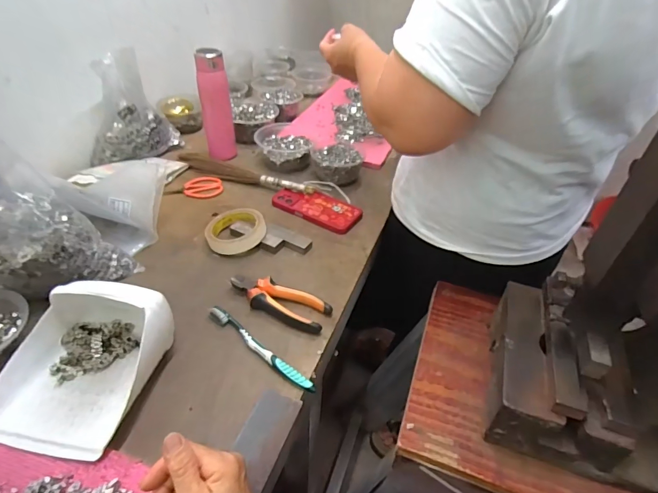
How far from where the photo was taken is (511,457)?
18.40 inches

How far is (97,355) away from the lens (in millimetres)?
482

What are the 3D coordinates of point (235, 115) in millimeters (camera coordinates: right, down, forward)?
(-210, -294, 908)

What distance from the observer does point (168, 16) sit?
940 mm

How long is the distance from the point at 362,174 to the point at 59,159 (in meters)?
0.590

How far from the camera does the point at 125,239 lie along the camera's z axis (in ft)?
2.124

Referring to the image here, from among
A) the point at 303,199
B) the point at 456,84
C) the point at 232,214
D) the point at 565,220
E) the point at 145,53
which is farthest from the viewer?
the point at 145,53

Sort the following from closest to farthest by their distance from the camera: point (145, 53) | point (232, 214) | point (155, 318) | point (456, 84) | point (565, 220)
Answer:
point (456, 84) < point (155, 318) < point (565, 220) < point (232, 214) < point (145, 53)

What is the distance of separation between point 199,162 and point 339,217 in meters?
0.325

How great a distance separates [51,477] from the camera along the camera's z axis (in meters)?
0.386

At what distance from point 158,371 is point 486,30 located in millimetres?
507

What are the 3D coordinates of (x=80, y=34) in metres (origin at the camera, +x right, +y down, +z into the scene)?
(-0.472, -0.403, 0.766)

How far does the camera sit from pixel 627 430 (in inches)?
16.03

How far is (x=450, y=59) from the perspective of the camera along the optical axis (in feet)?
1.271

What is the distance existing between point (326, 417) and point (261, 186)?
0.664 metres

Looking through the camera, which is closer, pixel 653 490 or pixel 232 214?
pixel 653 490

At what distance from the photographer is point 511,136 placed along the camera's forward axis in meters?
0.487

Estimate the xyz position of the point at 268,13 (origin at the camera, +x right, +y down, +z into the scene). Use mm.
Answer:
(-215, -833, 1439)

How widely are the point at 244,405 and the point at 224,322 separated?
0.396 ft

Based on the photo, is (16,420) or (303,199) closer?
(16,420)

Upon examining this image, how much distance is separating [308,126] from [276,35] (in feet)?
2.339

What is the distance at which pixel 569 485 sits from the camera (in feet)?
1.462

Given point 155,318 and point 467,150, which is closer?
point 155,318
